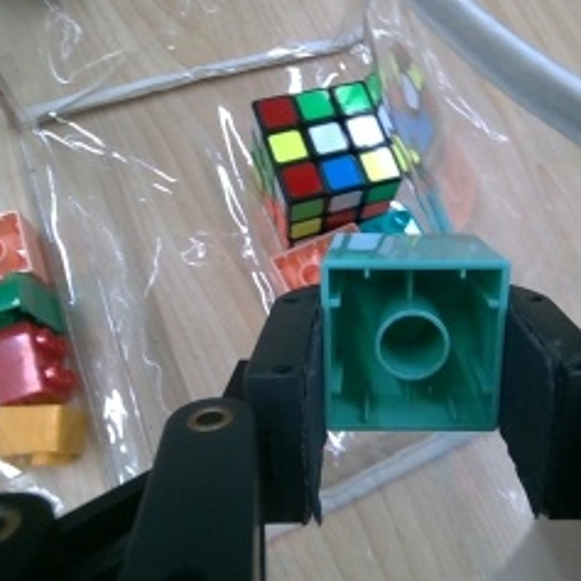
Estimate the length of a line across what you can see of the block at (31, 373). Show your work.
True size ≈ 3.3 cm
Endpoints: (19, 325), (39, 403)
Size in the image = √((39 − 19)² + (403 − 325)²) = 81 px
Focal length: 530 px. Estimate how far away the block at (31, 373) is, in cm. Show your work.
Distance from the camera = focal length × true size / size in the image = 530 × 3.3 / 81 = 21.6 cm
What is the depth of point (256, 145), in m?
0.255
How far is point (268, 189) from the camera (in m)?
0.259
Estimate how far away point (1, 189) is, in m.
0.268
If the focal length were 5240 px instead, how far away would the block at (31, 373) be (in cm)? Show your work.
Distance from the camera = focal length × true size / size in the image = 5240 × 3.3 / 81 = 213.5 cm
